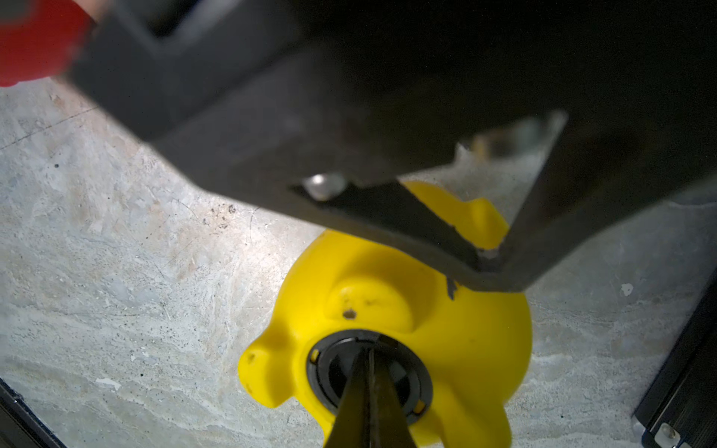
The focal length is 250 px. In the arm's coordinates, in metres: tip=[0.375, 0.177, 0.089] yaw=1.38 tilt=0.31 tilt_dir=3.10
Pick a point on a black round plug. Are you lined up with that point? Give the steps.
Black round plug: pixel (407, 372)
Where the gripper would land: (372, 274)
Offset right in the image ~ 0.014 m
Offset up in the image ~ 0.004 m
Image right, in the arm's axes = (cos(yaw), sin(yaw)) = (cos(1.38), sin(1.38)) = (0.190, 0.982)
Image up, in the arm's axes = (-sin(yaw), cos(yaw)) = (-0.982, 0.190)
Move = offset right * image right + offset up * image up = 0.014 * (0.190, 0.982) + 0.004 * (-0.982, 0.190) = (-0.001, 0.015) m
Goal = tip + move = (0.375, 0.177) + (-0.001, 0.015) = (0.374, 0.192) m
Distance to move = sqrt((-0.001)**2 + 0.015**2) = 0.015 m
Lined up (within 0.02 m)? 0.015 < 0.02, so yes
